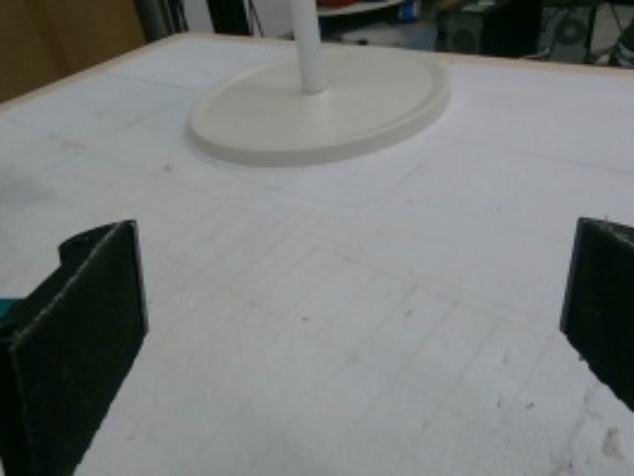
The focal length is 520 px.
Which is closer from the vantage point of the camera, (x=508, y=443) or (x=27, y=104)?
(x=508, y=443)

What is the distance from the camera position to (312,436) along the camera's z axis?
181 millimetres

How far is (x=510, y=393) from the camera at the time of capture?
0.183 m

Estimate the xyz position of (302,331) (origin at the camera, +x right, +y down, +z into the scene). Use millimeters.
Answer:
(-6, 39, 221)

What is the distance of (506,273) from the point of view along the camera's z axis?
0.756 feet

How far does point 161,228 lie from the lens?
12.03 inches

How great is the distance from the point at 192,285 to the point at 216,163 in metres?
0.130

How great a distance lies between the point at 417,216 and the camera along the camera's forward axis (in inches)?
10.82

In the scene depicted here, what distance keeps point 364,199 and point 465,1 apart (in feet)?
5.363

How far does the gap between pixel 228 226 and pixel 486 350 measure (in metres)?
0.158

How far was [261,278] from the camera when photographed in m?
0.254

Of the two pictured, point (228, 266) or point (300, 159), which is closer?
point (228, 266)

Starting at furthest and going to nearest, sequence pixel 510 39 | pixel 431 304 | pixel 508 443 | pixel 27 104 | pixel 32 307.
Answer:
pixel 510 39, pixel 27 104, pixel 431 304, pixel 508 443, pixel 32 307

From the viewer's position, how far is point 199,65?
0.562 metres

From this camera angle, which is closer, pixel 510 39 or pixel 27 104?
pixel 27 104

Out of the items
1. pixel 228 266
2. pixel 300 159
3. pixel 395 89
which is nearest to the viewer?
pixel 228 266

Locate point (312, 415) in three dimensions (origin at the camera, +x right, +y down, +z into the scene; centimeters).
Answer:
(-0.2, 6.4, 18.8)

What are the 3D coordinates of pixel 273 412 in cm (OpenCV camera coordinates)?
(-1.6, 6.4, 19.1)

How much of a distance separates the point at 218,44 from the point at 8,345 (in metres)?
0.619

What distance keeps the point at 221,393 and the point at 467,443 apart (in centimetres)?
9.1

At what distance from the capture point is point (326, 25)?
2.864 metres

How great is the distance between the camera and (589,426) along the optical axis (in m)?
0.170

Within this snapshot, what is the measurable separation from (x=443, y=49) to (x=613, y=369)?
5.762ft
